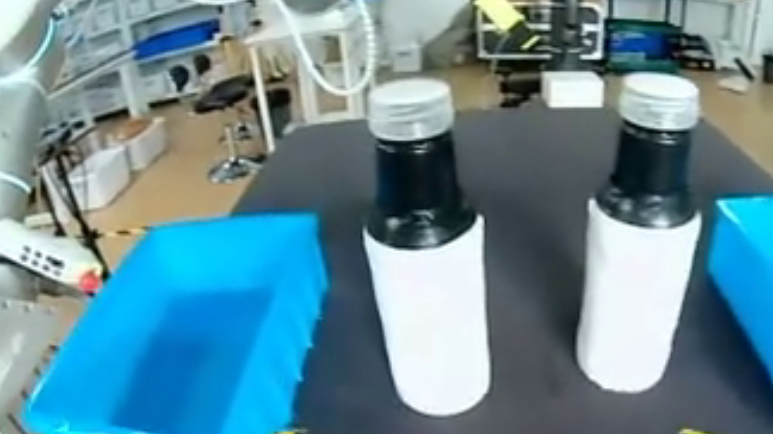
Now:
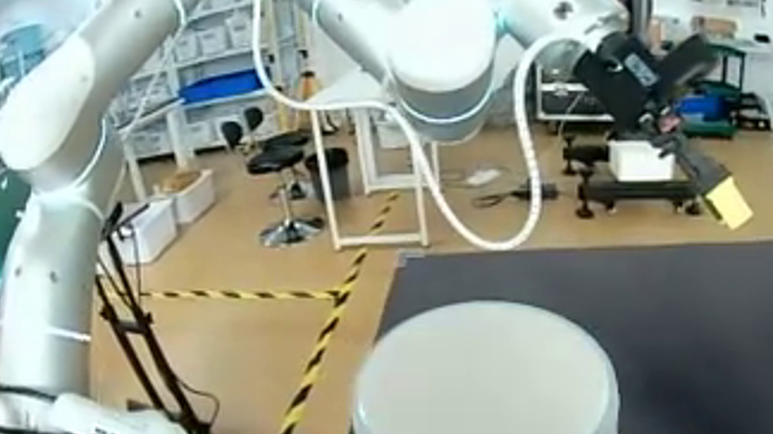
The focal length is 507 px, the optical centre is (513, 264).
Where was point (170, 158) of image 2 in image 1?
[124, 112]
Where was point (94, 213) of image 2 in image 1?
[40, 92]
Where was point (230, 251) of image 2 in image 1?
[179, 189]
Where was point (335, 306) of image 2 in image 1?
hidden
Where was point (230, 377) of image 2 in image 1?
hidden
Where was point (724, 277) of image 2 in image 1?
[572, 129]
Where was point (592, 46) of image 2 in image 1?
out of view
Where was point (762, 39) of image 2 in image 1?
out of view
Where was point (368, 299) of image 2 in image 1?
hidden
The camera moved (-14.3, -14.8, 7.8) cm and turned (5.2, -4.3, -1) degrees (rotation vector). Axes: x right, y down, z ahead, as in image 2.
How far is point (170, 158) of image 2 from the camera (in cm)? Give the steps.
Match in image 1: (124, 112)
Lens distortion: too large to triangulate
Depth ≈ 371.4 cm
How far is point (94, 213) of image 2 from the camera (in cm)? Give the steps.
Match in image 1: (40, 92)
Lens distortion: too large to triangulate
Depth ≈ 41.1 cm
